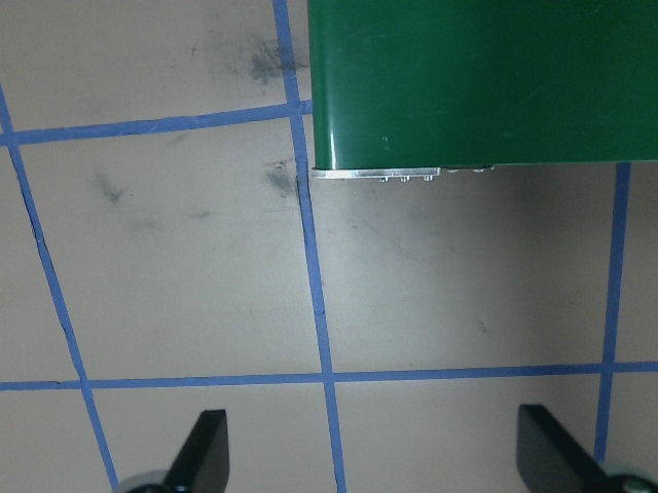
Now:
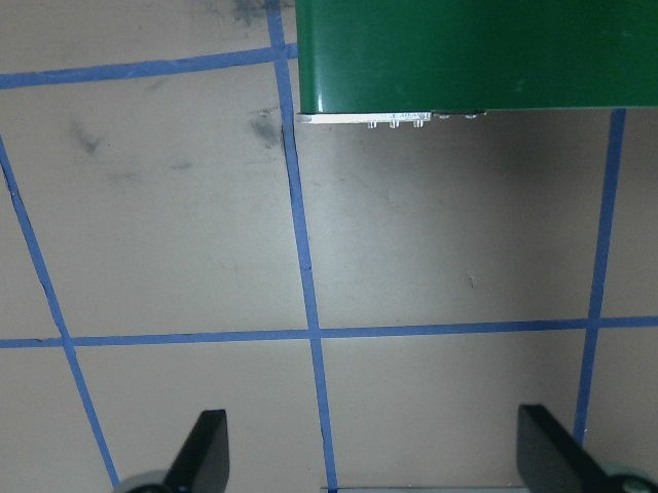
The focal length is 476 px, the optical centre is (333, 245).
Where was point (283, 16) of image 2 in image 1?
[298, 76]
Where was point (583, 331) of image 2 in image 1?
[598, 375]
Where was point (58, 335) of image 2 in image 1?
[76, 377]
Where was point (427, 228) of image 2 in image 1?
[438, 273]
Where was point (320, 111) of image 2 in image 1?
[333, 167]
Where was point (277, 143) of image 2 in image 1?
[291, 192]
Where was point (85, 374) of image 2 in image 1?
[102, 416]
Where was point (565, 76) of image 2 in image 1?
[569, 133]
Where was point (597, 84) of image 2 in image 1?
[601, 141]
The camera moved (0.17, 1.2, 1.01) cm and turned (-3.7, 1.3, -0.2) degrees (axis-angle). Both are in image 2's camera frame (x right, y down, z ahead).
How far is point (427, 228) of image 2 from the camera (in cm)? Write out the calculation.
Match in image 1: (438, 273)
Lens distortion: small
With the camera's turn undone = (438, 273) rotated by (3.7, -1.3, 0.2) degrees = (427, 243)
Shift in y = 243 - 228 = 15 px
Pixels from centre = 243 - 245 = -2 px
Depth = (focal length * move down - pixels from centre * move ahead) / shift = (476 * 1.2 - (-2) * 1.01) / 15 = (571.2 - (-2.02)) / 15 = 573.22 / 15 = 38.2 cm
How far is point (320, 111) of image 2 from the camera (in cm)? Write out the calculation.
Match in image 1: (333, 167)
Lens distortion: small
With the camera's turn undone = (333, 167) rotated by (3.7, -1.3, 0.2) degrees = (322, 135)
Shift in y = 135 - 111 = 24 px
Pixels from centre = 135 - 245 = -110 px
Depth = (focal length * move down - pixels from centre * move ahead) / shift = (476 * 1.2 - (-110) * 1.01) / 24 = (571.2 - (-111.1)) / 24 = 682.3 / 24 = 28.4 cm
